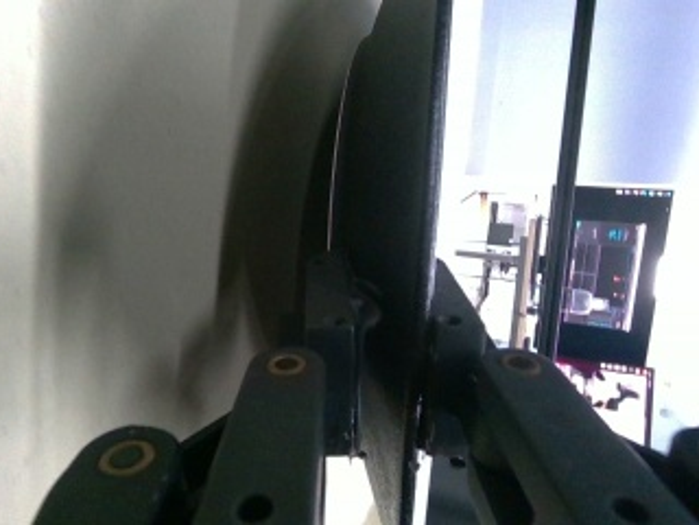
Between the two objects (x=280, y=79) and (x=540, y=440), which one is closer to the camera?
(x=540, y=440)

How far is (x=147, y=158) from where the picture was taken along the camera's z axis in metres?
0.11

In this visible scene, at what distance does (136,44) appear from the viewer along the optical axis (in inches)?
3.87

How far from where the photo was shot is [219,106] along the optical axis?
0.409 ft

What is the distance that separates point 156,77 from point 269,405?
0.08m

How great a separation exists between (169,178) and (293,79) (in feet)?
0.21

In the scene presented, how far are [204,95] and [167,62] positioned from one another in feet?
0.05

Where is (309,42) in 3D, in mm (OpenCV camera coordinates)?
(-14, -75, 160)

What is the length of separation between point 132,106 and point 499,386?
91mm

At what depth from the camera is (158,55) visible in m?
0.10

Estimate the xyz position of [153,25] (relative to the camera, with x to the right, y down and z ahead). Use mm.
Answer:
(-43, -52, 101)

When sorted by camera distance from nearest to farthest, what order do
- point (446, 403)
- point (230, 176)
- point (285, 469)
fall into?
point (285, 469)
point (446, 403)
point (230, 176)

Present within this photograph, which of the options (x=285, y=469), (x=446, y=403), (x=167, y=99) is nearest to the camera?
(x=285, y=469)

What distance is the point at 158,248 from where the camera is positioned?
11.3cm

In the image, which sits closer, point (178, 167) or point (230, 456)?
point (230, 456)

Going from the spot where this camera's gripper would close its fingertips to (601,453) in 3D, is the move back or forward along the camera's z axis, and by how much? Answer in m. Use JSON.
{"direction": "back", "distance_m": 0.056}

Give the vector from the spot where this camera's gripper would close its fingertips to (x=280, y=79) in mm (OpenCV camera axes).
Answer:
(-26, -66, 36)

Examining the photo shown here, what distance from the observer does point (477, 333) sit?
80 mm

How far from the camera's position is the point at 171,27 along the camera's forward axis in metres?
0.10

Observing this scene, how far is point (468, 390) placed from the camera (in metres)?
0.08

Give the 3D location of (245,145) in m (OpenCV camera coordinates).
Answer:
(-0.030, -0.034, 0.138)

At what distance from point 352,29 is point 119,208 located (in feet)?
0.42

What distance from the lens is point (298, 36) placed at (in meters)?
0.15

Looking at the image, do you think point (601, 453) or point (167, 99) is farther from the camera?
point (167, 99)

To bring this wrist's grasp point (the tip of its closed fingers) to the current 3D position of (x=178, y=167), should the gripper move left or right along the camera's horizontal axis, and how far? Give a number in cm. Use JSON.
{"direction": "left", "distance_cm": 4.7}

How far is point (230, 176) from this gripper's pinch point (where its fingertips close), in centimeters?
5.5

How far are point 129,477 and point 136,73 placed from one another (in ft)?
0.27
